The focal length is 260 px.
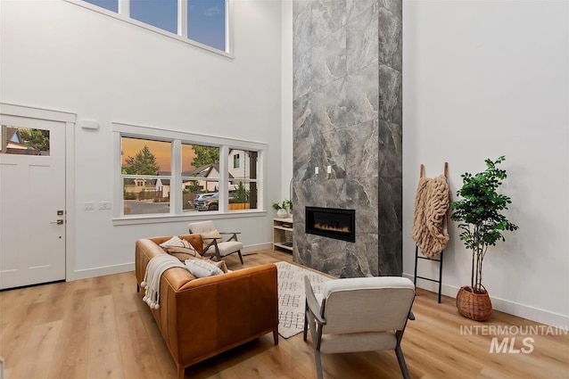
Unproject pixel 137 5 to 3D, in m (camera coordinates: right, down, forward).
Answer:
(-2.67, -3.35, 4.74)

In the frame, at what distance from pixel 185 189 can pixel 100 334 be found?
10.3 feet

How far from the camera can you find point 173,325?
1864mm

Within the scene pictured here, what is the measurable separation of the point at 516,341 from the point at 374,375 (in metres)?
1.57

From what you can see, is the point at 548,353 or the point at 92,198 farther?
the point at 92,198

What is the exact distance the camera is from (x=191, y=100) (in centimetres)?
524

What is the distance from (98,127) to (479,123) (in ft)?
18.3

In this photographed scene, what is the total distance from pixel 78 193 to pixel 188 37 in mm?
3612

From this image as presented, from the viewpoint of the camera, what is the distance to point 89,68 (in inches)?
168

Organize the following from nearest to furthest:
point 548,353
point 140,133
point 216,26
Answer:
point 548,353, point 140,133, point 216,26

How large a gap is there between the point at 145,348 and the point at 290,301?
1646 millimetres

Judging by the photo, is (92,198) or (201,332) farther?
(92,198)

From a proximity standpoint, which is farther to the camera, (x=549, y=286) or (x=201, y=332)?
(x=549, y=286)

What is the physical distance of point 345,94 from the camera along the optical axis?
4.23 metres

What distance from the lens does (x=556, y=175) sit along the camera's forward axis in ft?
8.78

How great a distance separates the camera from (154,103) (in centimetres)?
484

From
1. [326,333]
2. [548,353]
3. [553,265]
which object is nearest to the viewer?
[326,333]

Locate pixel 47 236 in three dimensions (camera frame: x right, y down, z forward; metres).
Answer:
(-3.58, 0.71, 3.93)

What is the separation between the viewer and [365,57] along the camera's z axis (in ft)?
12.8

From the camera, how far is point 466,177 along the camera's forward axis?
3.19 m

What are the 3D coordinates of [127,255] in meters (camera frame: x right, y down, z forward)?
(-2.75, 1.16, 4.57)

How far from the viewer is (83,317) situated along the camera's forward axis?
289 cm

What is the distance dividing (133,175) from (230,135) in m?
2.08
